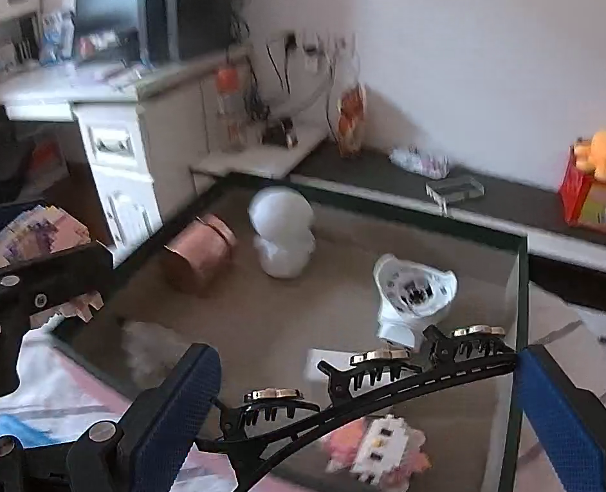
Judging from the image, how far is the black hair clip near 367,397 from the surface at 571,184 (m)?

1.135m

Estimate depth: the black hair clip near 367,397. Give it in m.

0.104m

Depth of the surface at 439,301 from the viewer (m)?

0.246m

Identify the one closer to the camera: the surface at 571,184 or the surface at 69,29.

the surface at 571,184

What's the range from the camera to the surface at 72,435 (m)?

0.216m

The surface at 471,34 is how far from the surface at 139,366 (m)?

1.139m

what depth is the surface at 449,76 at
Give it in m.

1.047m

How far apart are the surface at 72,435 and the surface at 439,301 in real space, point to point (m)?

0.268m

